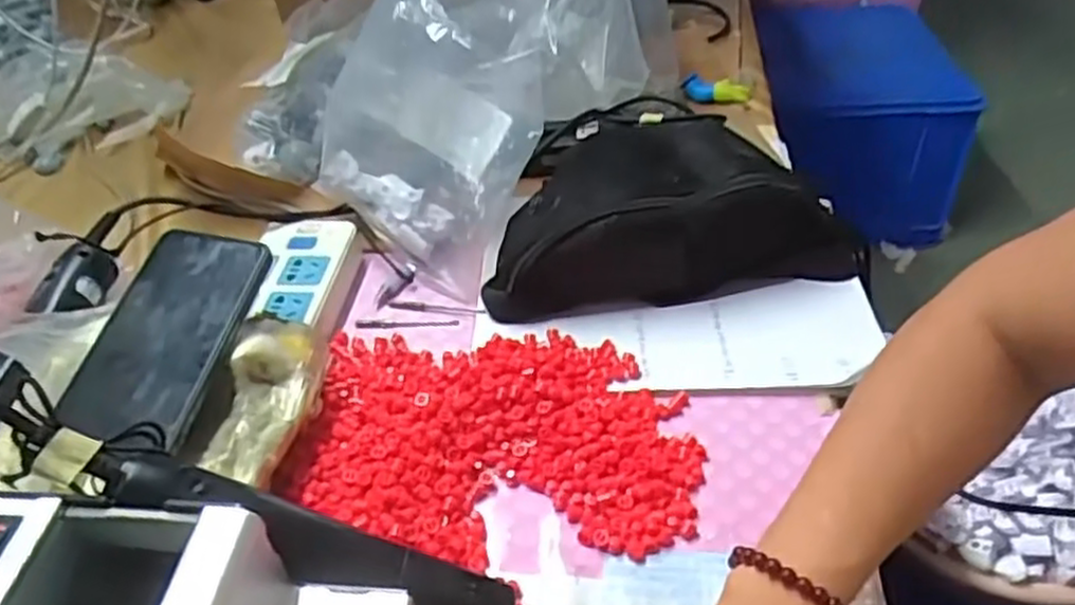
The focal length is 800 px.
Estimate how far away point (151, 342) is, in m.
0.491
